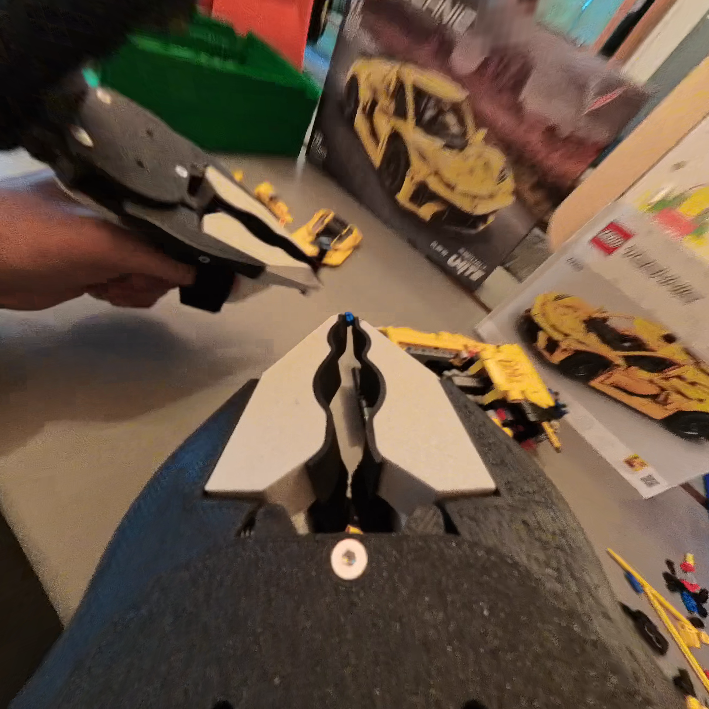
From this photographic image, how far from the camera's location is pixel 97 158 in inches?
5.02

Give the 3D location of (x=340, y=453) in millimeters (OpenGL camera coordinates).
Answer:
(-11, -79, -237)

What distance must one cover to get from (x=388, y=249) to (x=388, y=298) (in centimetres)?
11.5

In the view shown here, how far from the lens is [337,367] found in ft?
0.402

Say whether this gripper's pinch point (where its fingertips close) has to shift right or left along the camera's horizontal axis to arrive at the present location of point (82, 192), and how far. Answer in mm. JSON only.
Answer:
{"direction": "left", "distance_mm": 120}

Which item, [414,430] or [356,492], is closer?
[414,430]

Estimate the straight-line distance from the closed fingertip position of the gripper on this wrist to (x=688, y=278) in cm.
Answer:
33.7

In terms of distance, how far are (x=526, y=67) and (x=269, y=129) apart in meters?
0.341

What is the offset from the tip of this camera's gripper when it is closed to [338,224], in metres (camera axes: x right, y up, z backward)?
(-0.022, 0.163, -0.255)

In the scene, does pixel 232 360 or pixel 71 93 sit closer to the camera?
pixel 71 93

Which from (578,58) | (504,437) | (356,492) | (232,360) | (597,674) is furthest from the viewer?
(578,58)

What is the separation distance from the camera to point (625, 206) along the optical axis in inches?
11.26

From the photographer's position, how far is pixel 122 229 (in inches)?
5.99

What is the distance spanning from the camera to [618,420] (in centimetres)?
34.1

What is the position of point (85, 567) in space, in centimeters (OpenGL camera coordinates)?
(-13.6, -10.8, -15.1)

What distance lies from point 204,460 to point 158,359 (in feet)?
0.638

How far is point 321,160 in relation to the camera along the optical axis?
51.5 cm

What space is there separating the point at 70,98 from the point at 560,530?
0.742ft

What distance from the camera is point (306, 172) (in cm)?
50.6

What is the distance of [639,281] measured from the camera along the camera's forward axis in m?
0.294

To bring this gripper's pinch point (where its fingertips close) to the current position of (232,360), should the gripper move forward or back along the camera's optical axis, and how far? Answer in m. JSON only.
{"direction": "forward", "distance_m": 0.097}

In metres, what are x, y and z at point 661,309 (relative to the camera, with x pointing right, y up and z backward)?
(0.301, 0.044, -0.292)

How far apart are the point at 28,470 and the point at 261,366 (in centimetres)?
14.6

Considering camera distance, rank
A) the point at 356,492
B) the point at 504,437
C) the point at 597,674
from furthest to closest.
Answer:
1. the point at 356,492
2. the point at 504,437
3. the point at 597,674

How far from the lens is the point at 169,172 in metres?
0.154

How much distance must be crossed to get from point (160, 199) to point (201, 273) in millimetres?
45
